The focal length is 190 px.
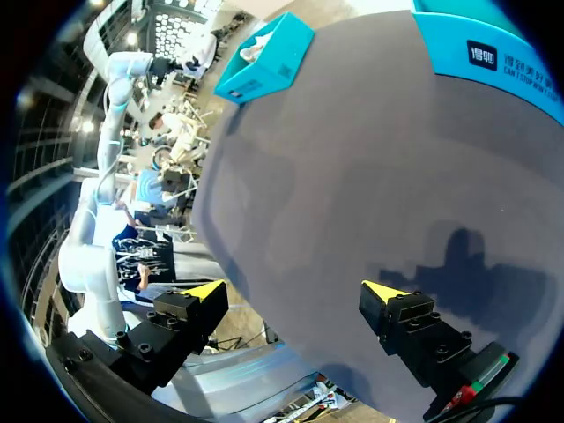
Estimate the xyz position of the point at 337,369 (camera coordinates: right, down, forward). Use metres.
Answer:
(0.085, 0.303, 0.268)

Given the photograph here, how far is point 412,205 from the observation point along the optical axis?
23.3 centimetres

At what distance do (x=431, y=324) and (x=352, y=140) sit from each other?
326mm

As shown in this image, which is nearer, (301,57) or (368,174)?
(368,174)

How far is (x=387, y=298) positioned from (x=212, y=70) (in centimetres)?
802.5

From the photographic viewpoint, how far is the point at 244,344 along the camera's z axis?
179.5 centimetres

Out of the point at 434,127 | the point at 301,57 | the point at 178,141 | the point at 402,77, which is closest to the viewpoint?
the point at 434,127

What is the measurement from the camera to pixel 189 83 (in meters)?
5.45

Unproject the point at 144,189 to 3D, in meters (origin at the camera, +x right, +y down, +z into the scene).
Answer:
(-2.567, -0.462, 2.402)

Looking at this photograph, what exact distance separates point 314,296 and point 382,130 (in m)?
0.33

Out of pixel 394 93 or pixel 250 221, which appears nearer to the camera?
pixel 394 93

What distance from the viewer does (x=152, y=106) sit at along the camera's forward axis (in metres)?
4.76

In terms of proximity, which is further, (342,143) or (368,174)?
(342,143)

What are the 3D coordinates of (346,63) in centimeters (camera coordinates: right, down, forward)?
(13.0, -38.2, 32.9)

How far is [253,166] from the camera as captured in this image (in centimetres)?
53.4

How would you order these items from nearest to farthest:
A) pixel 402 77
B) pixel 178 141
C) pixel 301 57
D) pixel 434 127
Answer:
1. pixel 434 127
2. pixel 402 77
3. pixel 301 57
4. pixel 178 141

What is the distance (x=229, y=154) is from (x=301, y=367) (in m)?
0.92

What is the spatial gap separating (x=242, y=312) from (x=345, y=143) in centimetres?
210.0

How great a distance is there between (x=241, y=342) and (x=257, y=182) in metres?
2.20

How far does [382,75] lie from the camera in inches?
10.48

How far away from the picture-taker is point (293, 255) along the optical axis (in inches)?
15.07

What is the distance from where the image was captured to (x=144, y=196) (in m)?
2.43

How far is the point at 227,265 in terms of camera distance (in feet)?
1.90
